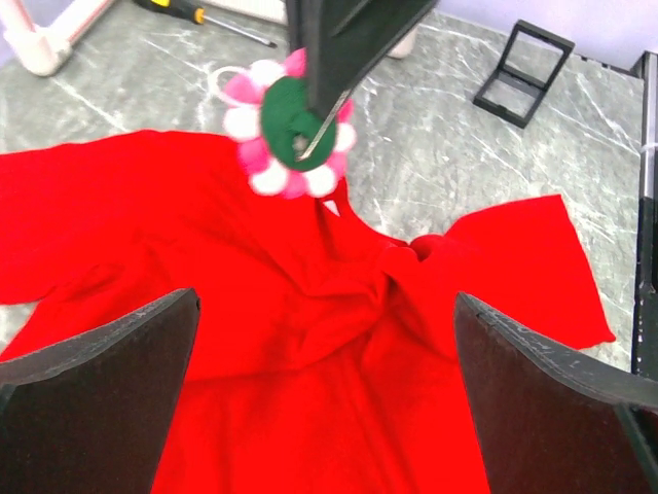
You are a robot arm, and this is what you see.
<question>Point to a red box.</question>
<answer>I can't find the red box in this picture.</answer>
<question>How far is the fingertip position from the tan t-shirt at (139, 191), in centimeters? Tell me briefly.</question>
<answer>I can't spot any tan t-shirt.</answer>
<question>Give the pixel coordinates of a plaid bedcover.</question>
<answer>This photo doesn't show any plaid bedcover.</answer>
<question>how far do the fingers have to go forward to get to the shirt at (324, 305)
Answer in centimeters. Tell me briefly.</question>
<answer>11.7 cm ahead.</answer>
